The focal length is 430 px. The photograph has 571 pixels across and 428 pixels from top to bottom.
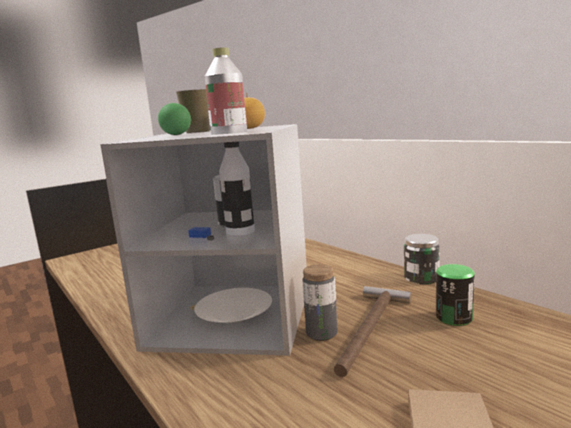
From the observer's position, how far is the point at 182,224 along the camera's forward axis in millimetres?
996

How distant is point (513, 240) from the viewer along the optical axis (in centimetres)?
117.4

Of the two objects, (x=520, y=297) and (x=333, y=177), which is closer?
(x=520, y=297)

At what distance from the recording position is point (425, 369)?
0.746 m

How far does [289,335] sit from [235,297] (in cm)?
26.3

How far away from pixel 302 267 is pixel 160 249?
0.359 m

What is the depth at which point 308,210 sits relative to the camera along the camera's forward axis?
1861 mm

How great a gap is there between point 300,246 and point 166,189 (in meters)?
0.344

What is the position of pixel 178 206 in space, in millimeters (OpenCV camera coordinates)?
(-268, -19, 1070)

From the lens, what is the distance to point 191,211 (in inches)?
43.67

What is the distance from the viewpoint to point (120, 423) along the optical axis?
1.779 metres

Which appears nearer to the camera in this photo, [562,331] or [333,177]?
[562,331]

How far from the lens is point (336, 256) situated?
1338 millimetres

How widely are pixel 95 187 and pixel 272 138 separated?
1.101 meters

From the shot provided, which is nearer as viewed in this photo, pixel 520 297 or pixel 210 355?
pixel 210 355

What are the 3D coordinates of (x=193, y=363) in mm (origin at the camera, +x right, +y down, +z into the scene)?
(-176, 285, 817)

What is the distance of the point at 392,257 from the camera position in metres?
1.532
